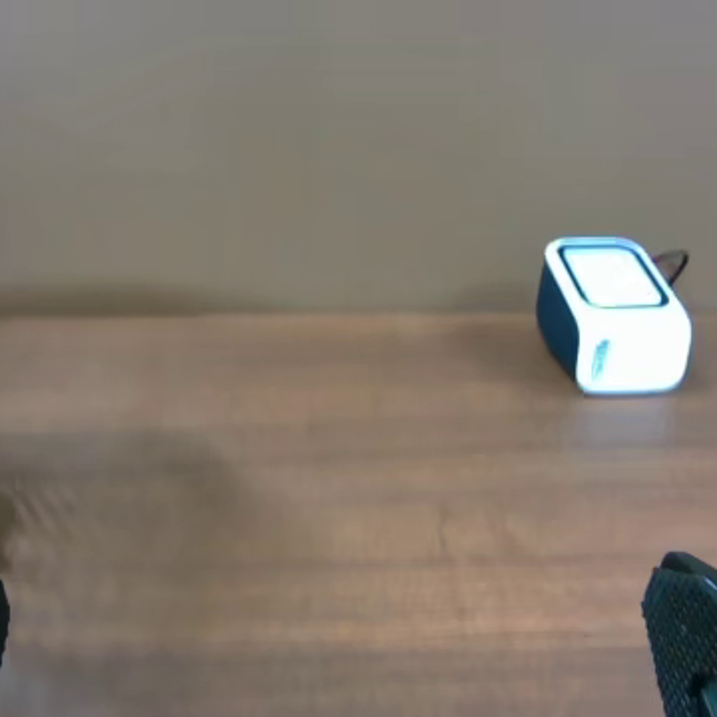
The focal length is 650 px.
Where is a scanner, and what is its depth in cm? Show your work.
Position in the image: (612, 315)
Edge pixels: (536, 316), (690, 316)
Span in the image = 690 - 536 = 154 px
Physical span ≈ 11.7 cm
Depth = focal length * physical span / span in the image = 650 * 11.7 / 154 = 49.4 cm
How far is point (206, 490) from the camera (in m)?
0.399
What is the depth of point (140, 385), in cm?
51.3
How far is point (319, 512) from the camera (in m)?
0.382
